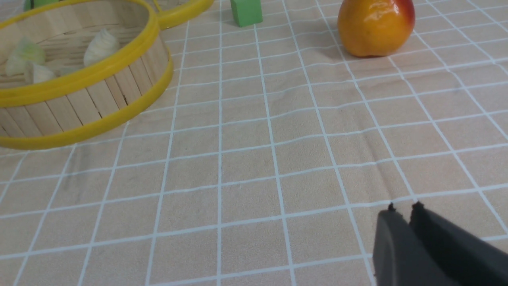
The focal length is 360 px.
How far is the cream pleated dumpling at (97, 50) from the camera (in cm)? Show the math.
Real size ~ 4.9 cm
Edges: (84, 65), (113, 35)
Apparent size = sqrt((113 - 84)**2 + (65 - 35)**2) = 42 px
Depth = focal length * real size / apparent size = 360 * 4.9 / 42 = 42.0 cm
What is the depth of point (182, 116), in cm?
37.5
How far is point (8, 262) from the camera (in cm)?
26.9
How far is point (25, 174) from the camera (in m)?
0.338
